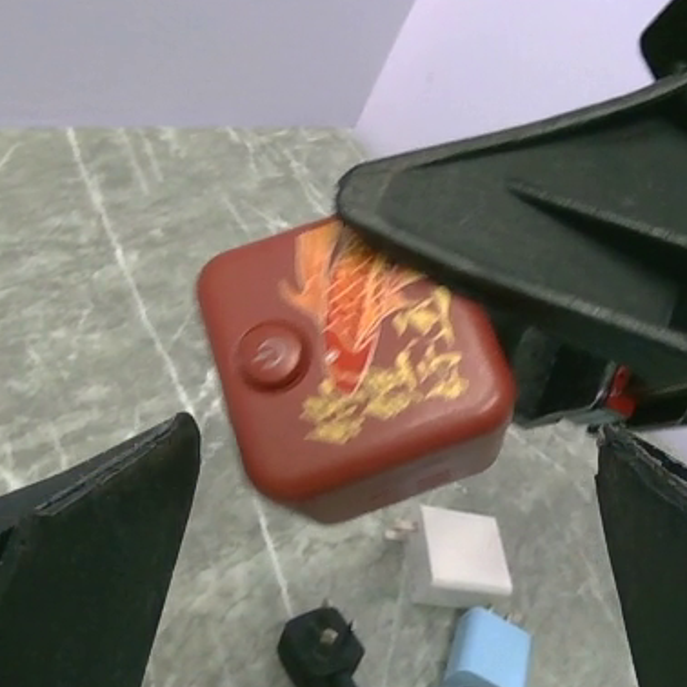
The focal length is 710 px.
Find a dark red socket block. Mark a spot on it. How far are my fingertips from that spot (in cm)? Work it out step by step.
Where the fingertips would meet: pixel (394, 440), depth: about 14.9 cm
Dark red socket block: pixel (366, 378), depth: about 13.9 cm
Ahead = object depth - fingertip depth = 13.9 - 14.9 = -1.0 cm
Right of the fingertips: about -0.5 cm
Down from the fingertips: about -1.3 cm
Distance = sqrt(ahead^2 + right^2 + down^2) = sqrt((-1.0)^2 + (-0.5)^2 + (-1.3)^2) = 1.7 cm
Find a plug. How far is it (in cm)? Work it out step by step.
Position in the image: (322, 651)
Edges: (293, 682), (360, 646)
Span in pixels = sqrt((360 - 293)^2 + (682 - 646)^2) = 76 px
Real span: about 3.6 cm
Depth = focal length * real span / span in pixels = 710 * 3.6 / 76 = 33.6 cm
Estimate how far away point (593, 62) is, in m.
0.66
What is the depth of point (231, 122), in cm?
70.4
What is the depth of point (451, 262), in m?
0.14
